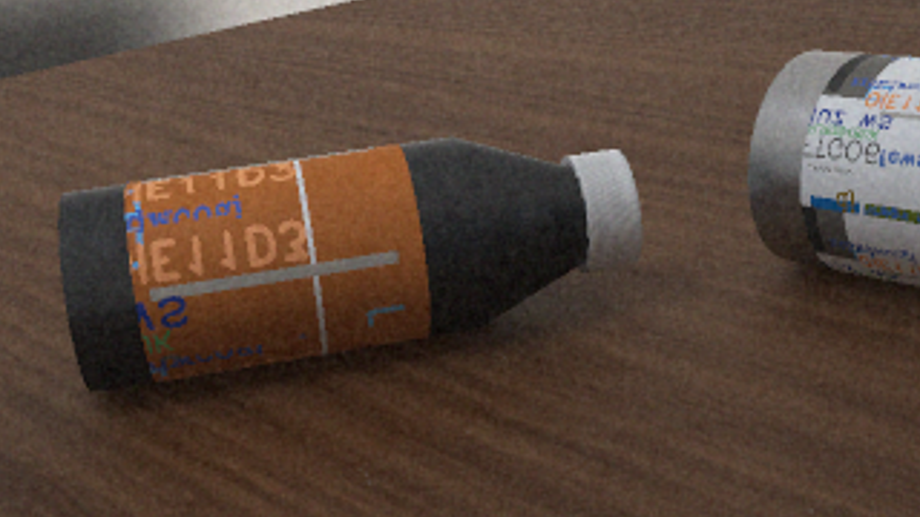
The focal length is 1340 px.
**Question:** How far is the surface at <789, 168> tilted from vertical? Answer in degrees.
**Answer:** 12

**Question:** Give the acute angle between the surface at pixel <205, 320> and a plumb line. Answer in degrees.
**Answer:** 8

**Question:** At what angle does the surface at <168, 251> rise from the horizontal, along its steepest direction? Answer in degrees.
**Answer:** 57

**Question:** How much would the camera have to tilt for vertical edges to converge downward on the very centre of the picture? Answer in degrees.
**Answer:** 70

